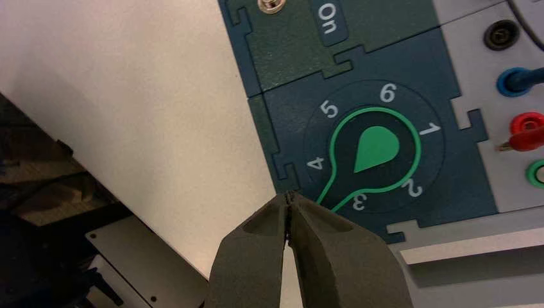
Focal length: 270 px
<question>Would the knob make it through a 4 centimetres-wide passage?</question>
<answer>yes</answer>
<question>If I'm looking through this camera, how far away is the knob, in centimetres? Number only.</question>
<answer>13.2</answer>
